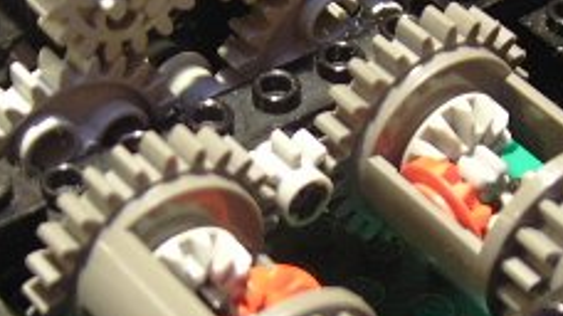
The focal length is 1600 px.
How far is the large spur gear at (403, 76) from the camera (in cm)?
16.5
